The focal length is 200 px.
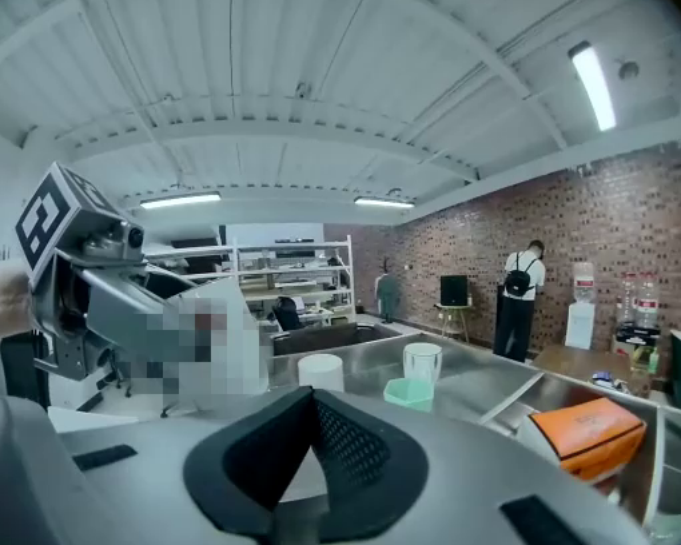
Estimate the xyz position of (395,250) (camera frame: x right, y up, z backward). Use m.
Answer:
(1.414, 0.567, -5.133)

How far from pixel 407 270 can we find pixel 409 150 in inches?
112.25

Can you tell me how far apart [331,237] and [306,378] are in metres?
5.379

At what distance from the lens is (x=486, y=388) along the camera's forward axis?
1.142 ft

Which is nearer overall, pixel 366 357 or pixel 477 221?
pixel 366 357

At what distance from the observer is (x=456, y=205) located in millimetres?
3481

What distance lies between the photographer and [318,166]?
9.289ft

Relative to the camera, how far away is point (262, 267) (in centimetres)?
318.7

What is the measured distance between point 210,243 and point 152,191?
235.7cm

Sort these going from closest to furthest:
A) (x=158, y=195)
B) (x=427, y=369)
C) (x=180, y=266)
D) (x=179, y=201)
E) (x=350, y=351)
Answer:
(x=427, y=369)
(x=350, y=351)
(x=179, y=201)
(x=158, y=195)
(x=180, y=266)

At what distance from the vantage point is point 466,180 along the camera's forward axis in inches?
127.76

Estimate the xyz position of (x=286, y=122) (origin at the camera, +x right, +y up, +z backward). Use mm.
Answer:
(-513, 1574, -1801)

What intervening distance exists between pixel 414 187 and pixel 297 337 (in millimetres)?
3937

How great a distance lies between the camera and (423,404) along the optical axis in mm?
229

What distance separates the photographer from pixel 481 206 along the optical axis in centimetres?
301.7

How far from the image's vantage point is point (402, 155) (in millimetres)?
2378

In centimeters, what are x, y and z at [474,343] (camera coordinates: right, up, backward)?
(233.6, -117.3, -307.7)

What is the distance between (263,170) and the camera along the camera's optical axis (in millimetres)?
2689

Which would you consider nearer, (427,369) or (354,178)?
(427,369)

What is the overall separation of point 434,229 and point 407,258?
0.991 metres

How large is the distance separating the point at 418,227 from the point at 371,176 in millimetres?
1724

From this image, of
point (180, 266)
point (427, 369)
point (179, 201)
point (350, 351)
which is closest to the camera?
point (427, 369)

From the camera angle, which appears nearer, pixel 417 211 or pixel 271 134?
pixel 271 134
